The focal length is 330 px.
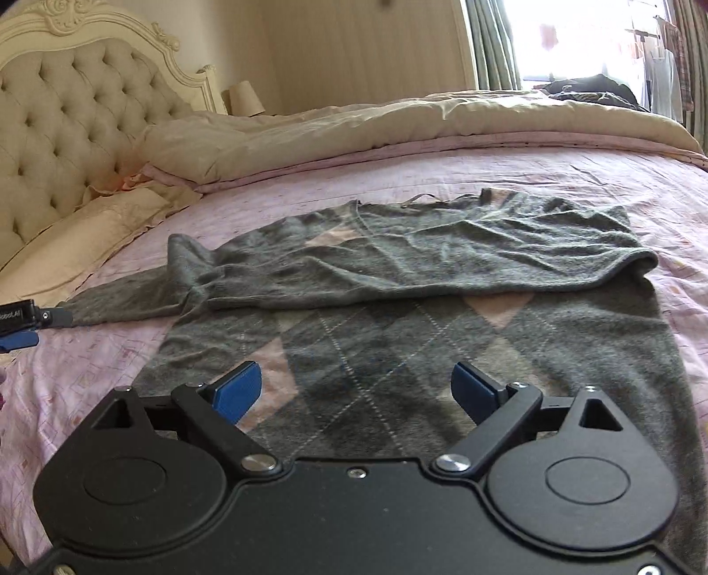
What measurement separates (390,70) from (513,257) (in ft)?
7.15

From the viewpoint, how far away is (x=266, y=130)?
96.6 cm

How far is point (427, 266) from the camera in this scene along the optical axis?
0.26 m

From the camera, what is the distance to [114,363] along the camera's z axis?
24.8cm

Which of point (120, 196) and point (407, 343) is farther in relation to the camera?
point (120, 196)

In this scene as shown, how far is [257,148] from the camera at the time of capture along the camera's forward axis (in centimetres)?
75.9

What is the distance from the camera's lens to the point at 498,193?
1.181ft

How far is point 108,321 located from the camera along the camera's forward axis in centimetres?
32.0

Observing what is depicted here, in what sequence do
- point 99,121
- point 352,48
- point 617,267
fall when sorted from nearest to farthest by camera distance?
point 617,267
point 99,121
point 352,48

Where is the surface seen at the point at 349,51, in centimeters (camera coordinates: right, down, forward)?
(-6.2, -167.9, 188.5)

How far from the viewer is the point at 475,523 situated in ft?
0.13

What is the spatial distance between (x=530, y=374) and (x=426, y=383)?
5.9 cm

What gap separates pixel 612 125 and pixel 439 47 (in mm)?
1572

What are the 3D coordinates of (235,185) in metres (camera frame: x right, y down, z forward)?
(-0.322, -0.272, 0.796)

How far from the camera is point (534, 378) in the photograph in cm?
15.6

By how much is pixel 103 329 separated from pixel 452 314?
0.38m

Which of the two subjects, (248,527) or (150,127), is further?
(150,127)

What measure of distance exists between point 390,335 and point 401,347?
0.043 feet

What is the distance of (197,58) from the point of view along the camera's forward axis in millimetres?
1333

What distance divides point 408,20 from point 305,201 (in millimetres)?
1974

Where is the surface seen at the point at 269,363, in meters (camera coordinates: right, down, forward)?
(-0.059, 0.049, 0.210)

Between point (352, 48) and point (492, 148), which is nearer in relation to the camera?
point (492, 148)

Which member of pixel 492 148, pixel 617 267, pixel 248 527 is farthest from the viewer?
pixel 492 148
